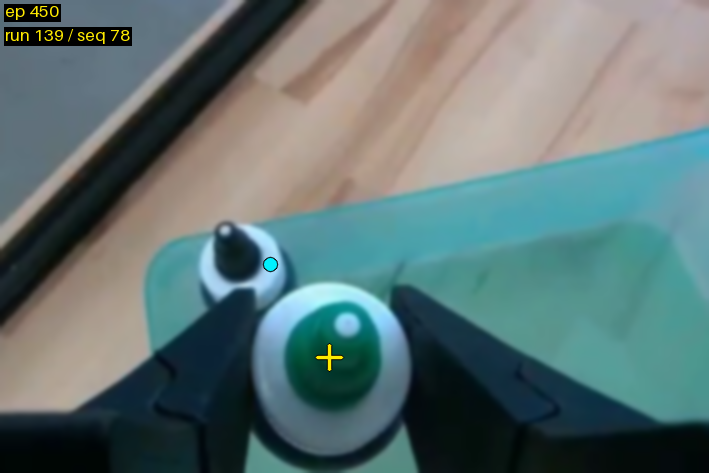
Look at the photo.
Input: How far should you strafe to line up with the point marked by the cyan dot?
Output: left 0.013 meters
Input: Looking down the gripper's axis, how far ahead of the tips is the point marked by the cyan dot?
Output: ~0.065 meters
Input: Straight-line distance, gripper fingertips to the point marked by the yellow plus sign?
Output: ~0.028 meters
